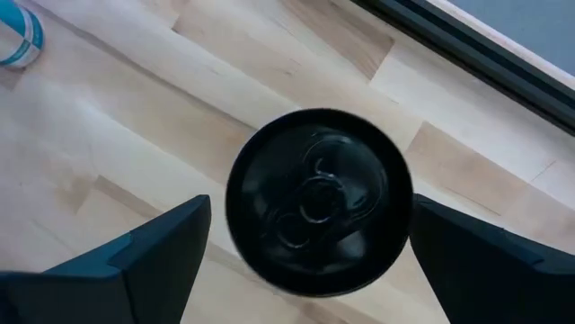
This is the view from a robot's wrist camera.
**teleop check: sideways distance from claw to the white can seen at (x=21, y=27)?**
21.1 cm to the left

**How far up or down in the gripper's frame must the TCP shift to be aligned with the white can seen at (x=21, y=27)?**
7.4 cm up

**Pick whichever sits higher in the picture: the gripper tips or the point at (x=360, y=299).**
the gripper tips

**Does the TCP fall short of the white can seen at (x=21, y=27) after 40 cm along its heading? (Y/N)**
N

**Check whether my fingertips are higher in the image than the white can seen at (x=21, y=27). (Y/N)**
N

